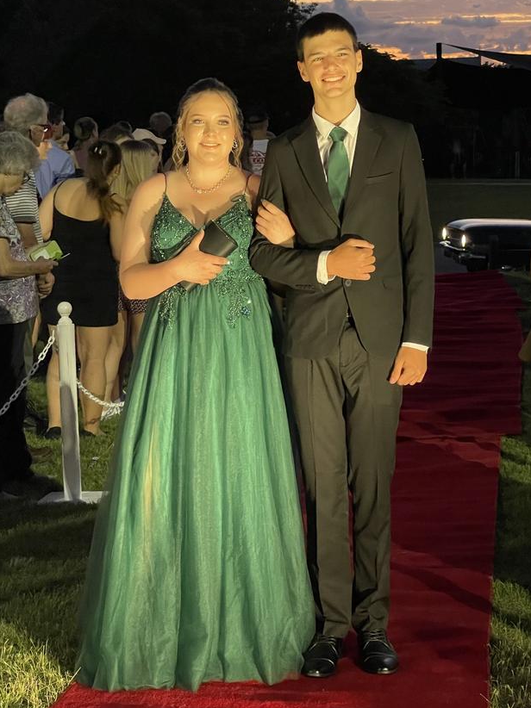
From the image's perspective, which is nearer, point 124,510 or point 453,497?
point 124,510

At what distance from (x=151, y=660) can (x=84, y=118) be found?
808cm

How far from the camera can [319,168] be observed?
14.2 feet

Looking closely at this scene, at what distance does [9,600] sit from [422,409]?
4.47 metres

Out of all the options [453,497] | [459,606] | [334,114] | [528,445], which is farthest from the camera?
[528,445]

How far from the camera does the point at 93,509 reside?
724cm

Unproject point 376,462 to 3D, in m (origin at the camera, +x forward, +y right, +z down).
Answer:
(4.50, 0.40, 0.39)

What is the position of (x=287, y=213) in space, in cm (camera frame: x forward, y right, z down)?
(443, 8, -50)

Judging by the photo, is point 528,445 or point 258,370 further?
point 528,445

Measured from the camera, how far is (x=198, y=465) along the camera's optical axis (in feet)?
14.3

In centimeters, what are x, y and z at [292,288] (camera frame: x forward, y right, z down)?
(444, 10, -23)

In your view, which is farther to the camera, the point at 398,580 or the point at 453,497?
the point at 453,497

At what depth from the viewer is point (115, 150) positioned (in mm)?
8311

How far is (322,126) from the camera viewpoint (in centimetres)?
440

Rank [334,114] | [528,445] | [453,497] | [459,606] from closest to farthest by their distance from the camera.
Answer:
[334,114] < [459,606] < [453,497] < [528,445]

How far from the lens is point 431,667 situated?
4.58 metres

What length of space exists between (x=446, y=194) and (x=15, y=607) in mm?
49763

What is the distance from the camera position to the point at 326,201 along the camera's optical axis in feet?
14.2

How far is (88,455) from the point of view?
335 inches

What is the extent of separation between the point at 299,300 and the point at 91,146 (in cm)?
436

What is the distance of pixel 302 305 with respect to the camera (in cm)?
438

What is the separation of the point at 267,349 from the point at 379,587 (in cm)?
97

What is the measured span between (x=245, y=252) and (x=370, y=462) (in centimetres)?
88
